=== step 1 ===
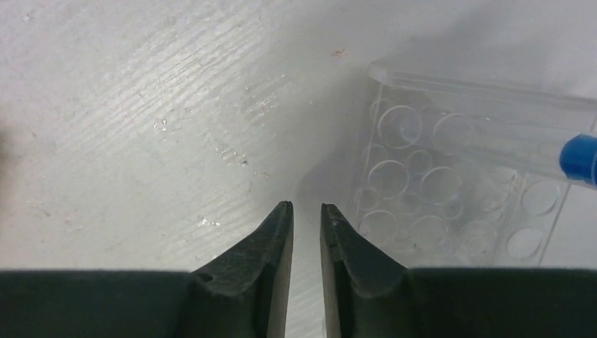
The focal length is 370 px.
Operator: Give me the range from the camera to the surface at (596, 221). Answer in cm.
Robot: 16.8 cm
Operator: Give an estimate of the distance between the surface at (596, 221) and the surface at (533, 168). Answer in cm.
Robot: 4.7 cm
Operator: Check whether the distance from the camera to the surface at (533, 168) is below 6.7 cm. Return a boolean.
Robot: false
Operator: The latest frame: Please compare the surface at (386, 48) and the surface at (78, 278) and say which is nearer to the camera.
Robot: the surface at (78, 278)
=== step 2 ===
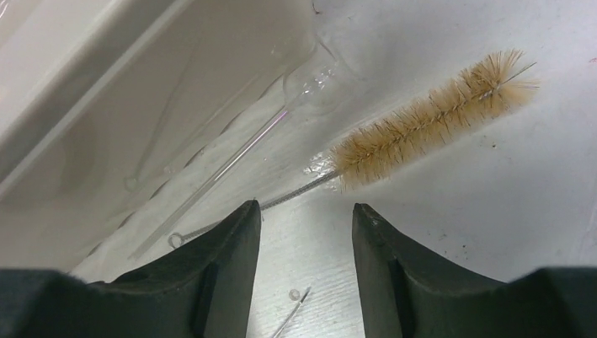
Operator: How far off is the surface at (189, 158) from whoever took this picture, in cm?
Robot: 21.0 cm
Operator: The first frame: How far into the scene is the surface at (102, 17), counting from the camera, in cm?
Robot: 14.1 cm
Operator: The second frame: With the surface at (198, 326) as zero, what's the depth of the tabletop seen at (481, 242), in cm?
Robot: 10.9 cm
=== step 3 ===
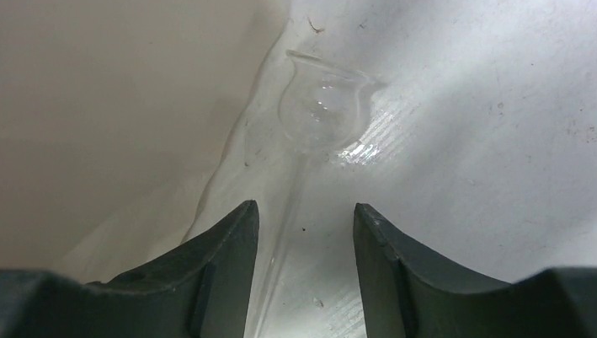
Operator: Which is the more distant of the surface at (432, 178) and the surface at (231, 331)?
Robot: the surface at (432, 178)
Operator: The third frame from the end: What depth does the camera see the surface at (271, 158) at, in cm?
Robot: 15.9 cm
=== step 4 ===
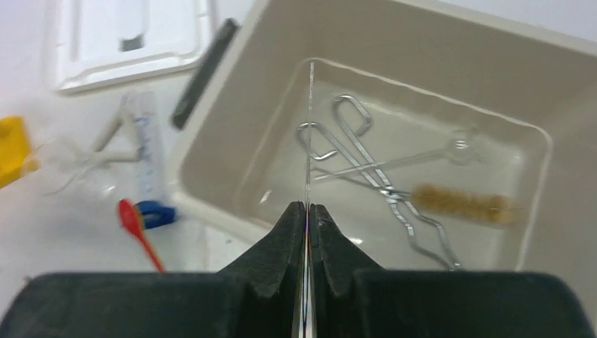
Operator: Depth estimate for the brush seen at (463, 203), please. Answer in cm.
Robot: 35.6 cm
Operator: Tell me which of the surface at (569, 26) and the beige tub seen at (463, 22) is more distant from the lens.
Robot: the surface at (569, 26)
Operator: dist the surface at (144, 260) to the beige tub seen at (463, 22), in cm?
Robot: 37.1 cm
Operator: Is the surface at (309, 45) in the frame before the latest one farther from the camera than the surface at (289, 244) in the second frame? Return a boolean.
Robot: false
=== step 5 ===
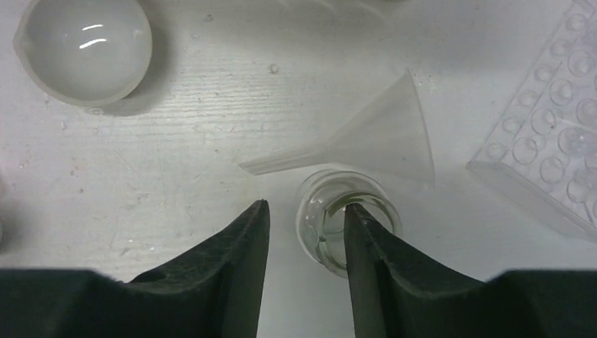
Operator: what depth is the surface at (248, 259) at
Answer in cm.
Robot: 10.0 cm
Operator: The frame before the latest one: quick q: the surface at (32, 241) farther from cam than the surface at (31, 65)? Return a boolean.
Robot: false
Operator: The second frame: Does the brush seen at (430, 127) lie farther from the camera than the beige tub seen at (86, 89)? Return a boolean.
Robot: true
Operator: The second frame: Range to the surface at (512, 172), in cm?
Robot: 17.3 cm
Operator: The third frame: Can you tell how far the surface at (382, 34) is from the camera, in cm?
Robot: 14.3 cm
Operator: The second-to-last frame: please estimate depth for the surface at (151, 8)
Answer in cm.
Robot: 48.5 cm
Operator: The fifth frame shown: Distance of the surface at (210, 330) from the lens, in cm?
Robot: 6.4 cm
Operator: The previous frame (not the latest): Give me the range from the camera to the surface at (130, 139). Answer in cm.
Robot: 43.3 cm
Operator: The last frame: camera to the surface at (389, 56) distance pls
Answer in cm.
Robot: 21.5 cm
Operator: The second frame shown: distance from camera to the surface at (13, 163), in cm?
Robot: 7.3 cm
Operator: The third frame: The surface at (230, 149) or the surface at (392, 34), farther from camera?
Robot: the surface at (230, 149)
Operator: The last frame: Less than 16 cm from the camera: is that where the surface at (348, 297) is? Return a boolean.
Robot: false
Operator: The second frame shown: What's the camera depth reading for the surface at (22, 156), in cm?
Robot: 7.3 cm
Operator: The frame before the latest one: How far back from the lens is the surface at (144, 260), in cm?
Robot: 39.0 cm
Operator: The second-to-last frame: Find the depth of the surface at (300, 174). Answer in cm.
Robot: 39.2 cm
